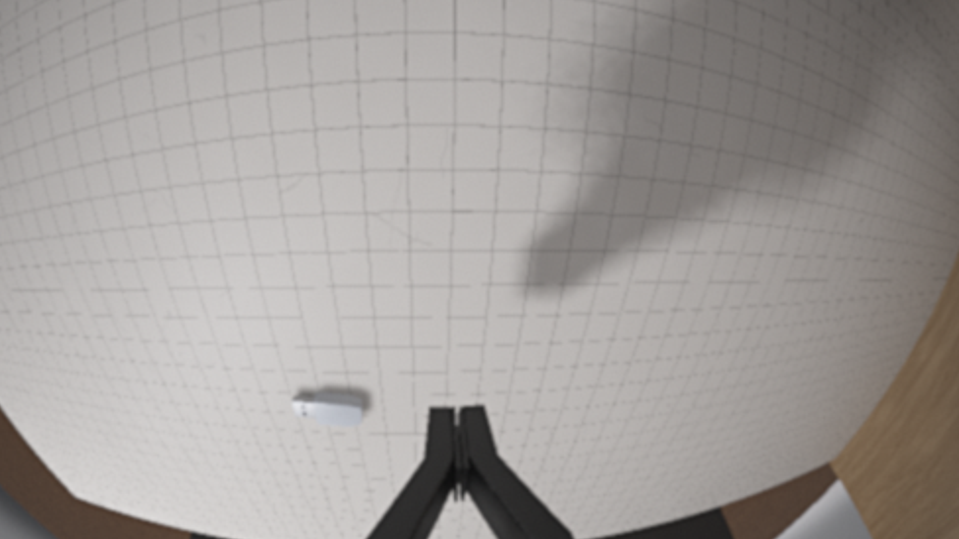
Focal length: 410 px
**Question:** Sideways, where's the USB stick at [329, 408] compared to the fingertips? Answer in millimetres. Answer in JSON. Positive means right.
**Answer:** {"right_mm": -58}

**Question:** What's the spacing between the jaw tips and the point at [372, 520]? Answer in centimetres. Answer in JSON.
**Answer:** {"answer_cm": 19.2}

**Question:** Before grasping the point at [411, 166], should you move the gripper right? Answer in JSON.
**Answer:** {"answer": false}

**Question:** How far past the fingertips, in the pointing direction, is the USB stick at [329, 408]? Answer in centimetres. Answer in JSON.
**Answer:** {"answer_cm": 3.9}

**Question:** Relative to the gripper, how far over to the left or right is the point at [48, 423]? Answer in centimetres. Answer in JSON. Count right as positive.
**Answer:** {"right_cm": -33.4}

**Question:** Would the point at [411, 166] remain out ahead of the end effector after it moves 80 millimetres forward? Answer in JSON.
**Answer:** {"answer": false}

